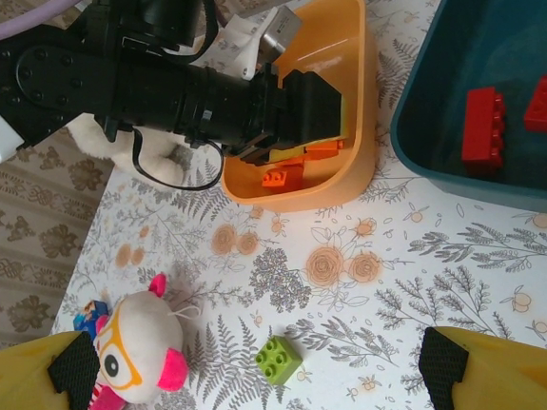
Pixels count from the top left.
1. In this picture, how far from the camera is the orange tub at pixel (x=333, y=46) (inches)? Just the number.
17.9
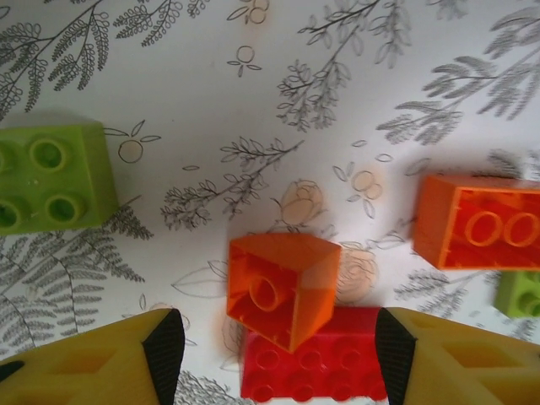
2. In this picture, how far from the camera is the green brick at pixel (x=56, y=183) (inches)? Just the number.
3.8
